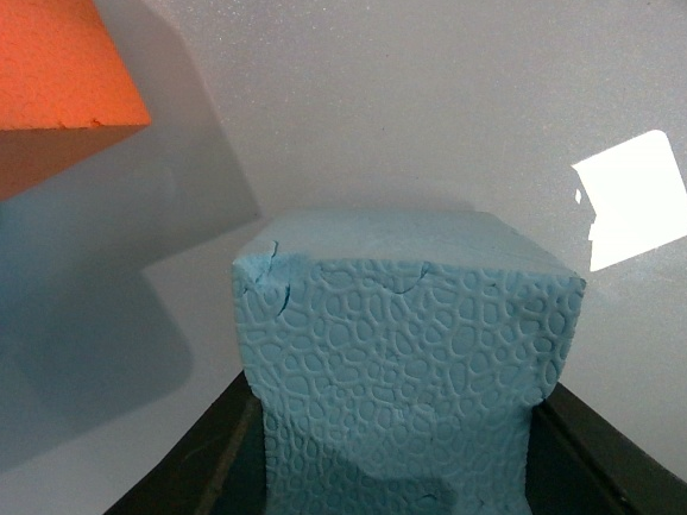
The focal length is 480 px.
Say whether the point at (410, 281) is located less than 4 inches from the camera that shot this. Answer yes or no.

yes

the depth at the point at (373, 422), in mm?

About 82 millimetres.

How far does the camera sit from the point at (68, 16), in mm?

122 millimetres from the camera.

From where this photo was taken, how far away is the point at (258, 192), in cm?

I'd say 15.2 centimetres.

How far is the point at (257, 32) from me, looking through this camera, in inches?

Looks like 5.5 inches.

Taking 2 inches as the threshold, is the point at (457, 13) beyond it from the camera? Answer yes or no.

yes

